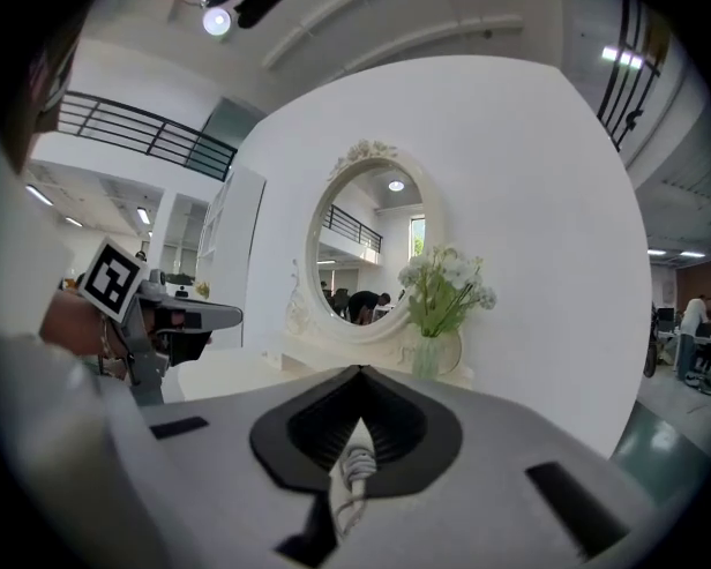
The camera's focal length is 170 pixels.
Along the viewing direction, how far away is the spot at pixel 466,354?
350 mm
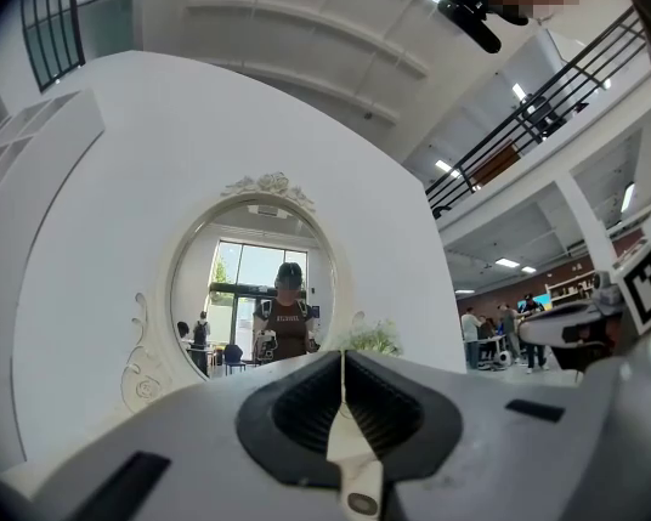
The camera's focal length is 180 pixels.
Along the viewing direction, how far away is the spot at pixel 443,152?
3613 mm
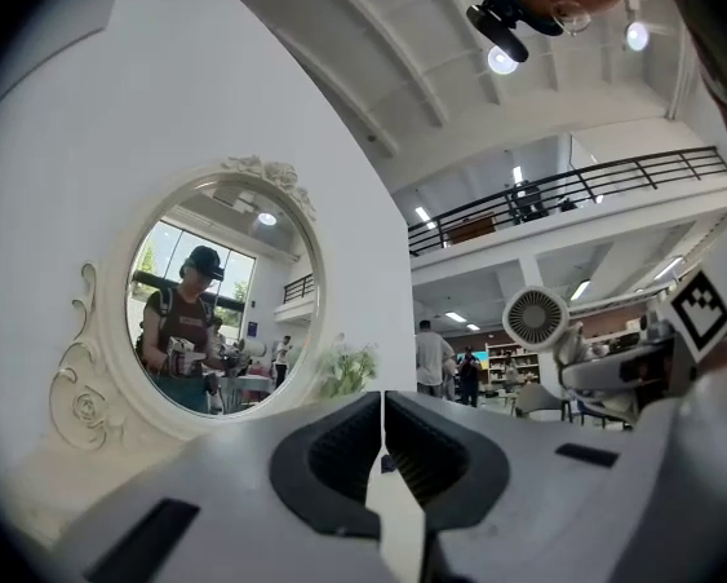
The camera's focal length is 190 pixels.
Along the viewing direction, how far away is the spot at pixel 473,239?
2592 mm
